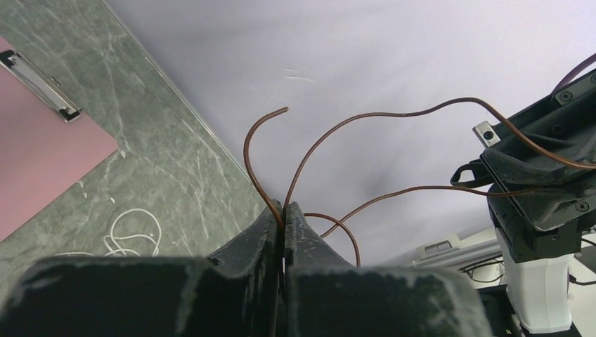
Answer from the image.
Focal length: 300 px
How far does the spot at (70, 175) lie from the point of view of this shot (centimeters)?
35.5 cm.
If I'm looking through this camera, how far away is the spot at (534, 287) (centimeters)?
35.5 cm.
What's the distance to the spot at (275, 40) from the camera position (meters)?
0.562 m.
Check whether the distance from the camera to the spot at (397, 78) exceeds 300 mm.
Yes.
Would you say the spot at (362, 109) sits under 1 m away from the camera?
Yes.
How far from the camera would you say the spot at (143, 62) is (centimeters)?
54.4 cm.
